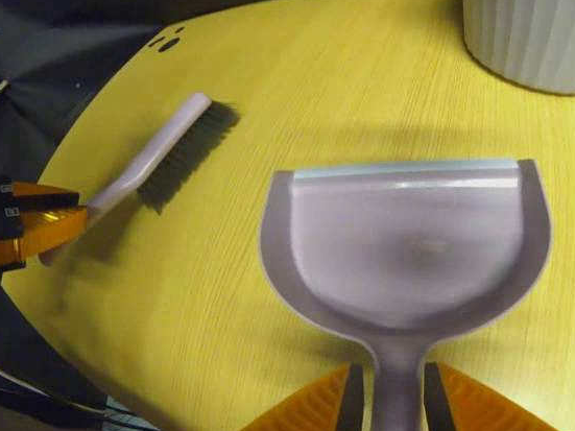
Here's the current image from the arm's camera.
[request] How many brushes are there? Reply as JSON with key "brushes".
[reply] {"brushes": 1}
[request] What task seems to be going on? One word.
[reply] Sweeping
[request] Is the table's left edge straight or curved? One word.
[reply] Curved
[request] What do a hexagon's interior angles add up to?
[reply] 720 degrees
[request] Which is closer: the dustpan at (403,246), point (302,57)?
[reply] dustpan at (403,246)
